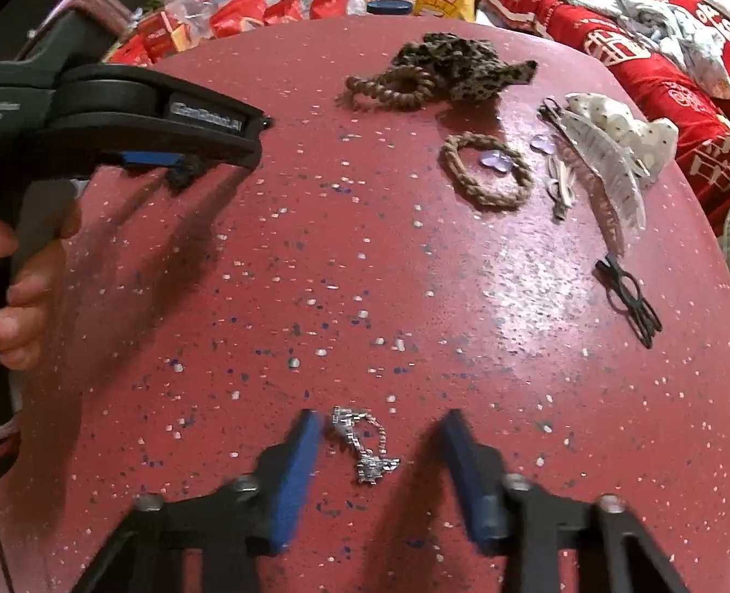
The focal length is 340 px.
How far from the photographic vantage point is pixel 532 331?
13.5 cm

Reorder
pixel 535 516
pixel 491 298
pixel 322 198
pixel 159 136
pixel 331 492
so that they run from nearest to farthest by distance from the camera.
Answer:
pixel 535 516 < pixel 159 136 < pixel 331 492 < pixel 491 298 < pixel 322 198

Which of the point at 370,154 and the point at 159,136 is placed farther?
the point at 370,154

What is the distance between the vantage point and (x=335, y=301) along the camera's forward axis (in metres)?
0.145

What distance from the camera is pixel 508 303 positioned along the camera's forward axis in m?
0.141

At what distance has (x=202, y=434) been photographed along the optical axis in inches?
4.83

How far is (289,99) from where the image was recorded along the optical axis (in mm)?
218

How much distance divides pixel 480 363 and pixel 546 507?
0.076 meters

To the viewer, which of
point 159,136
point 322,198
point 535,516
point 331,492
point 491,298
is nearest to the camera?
point 535,516

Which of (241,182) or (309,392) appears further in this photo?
(241,182)

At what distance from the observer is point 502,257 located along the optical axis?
15.2cm

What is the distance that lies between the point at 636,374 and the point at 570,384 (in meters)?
0.045

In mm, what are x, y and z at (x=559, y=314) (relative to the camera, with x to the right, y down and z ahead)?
(91, 6, 138)

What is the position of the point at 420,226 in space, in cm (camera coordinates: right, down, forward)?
(2.7, -3.4, 16.0)

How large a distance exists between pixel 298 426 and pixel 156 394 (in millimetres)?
80

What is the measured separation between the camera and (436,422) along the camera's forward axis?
0.122 metres

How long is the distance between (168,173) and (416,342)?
0.192 meters

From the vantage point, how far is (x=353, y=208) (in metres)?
0.167

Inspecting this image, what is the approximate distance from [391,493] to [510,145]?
0.209 m

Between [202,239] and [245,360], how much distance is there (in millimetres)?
75

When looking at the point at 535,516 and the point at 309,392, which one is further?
the point at 309,392

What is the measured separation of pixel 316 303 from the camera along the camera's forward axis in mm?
146

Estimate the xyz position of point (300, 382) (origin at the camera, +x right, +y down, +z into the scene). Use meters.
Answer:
(-0.026, 0.034, 0.131)
